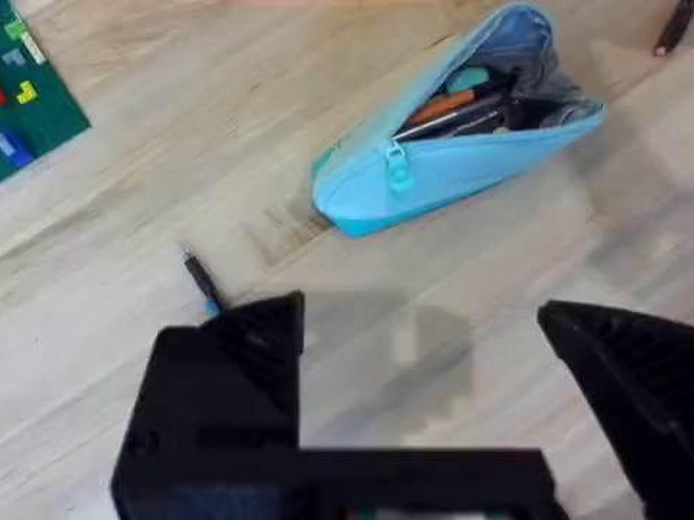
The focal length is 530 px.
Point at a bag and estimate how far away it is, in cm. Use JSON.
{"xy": [482, 145], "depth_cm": 37.8}
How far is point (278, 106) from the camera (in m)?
0.48
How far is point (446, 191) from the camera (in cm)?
42.0
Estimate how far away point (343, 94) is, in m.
0.48
